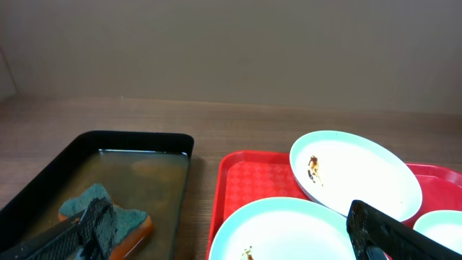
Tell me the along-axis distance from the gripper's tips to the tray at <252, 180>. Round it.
22 centimeters
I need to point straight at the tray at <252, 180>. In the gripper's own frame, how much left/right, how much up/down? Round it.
3 centimeters right; 15 centimeters down
